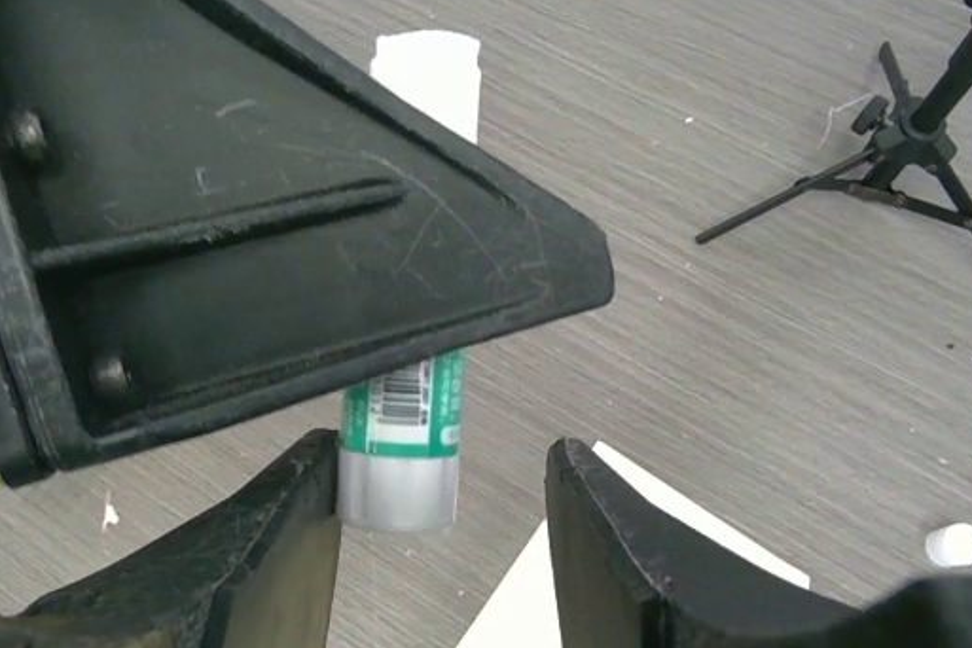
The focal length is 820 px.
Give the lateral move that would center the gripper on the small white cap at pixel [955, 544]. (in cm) right 25.0
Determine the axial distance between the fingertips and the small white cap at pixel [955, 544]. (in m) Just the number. 0.104
